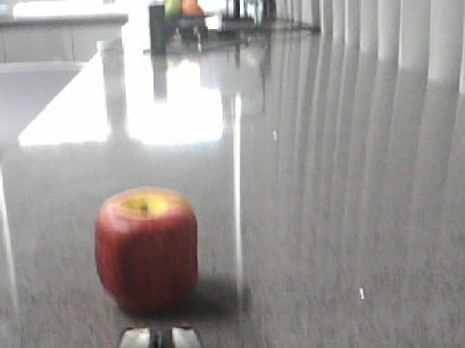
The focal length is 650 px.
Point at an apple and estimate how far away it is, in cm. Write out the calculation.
Position in the image: (145, 225)
Edges: (145, 188), (148, 311)
Span in pixels = √((148 − 145)² + (311 − 188)²) = 123 px
True span ≈ 8.3 cm
Depth = focal length × true span / span in pixels = 650 × 8.3 / 123 = 43.9 cm
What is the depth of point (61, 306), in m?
0.435
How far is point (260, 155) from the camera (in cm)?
77.6
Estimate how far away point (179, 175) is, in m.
0.712
